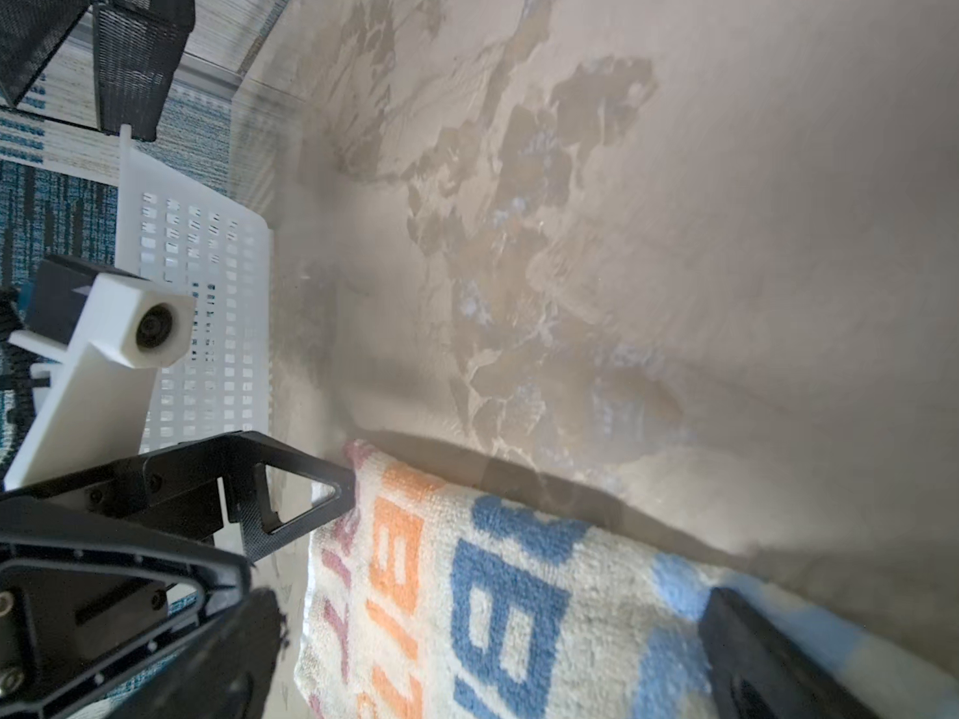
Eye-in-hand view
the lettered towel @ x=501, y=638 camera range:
14.1 centimetres
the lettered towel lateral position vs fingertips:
right: 0.4 centimetres
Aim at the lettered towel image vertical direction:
down
